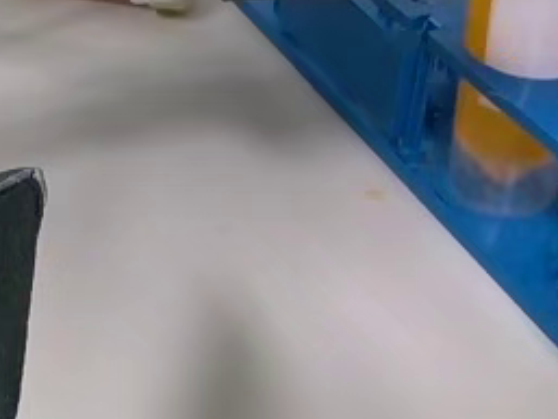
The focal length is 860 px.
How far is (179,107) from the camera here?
242 mm

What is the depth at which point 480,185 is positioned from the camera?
0.202 metres

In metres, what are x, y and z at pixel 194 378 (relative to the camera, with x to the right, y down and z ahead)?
(-0.017, 0.034, 0.173)

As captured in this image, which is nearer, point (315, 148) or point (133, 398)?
point (133, 398)

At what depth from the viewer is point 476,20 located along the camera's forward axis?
185 mm

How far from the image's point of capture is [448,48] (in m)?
0.192

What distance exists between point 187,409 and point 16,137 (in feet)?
0.318

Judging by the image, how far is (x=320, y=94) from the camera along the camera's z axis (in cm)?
25.3

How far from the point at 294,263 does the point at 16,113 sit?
0.091 m

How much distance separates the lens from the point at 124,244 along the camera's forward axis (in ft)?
0.653

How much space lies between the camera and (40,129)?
229 millimetres

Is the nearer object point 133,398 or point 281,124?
point 133,398

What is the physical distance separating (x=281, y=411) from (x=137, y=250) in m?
0.053

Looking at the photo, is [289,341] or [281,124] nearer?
[289,341]

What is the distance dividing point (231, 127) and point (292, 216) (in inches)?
1.52

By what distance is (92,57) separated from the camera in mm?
257

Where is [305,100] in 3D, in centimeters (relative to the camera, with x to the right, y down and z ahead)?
(0.7, -3.2, 25.1)

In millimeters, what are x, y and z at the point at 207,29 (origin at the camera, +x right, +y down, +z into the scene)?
(-23, -59, 276)

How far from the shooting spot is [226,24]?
27.8 centimetres

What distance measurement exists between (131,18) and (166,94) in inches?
1.79

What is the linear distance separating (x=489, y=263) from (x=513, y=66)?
4.5 centimetres
